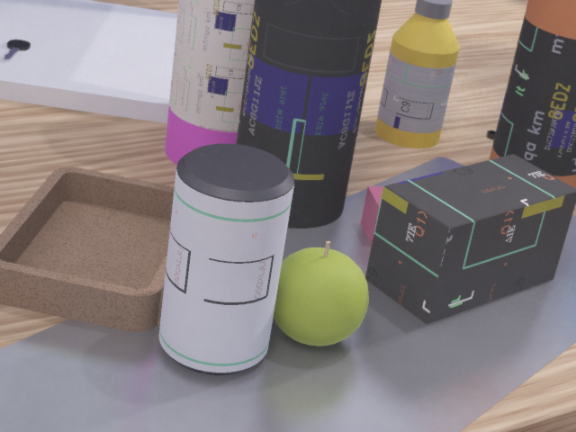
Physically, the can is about 13.3 centimetres in length.
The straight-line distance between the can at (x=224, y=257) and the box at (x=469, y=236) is 18.4 centimetres.
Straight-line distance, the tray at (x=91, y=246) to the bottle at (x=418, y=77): 34.1 centimetres.
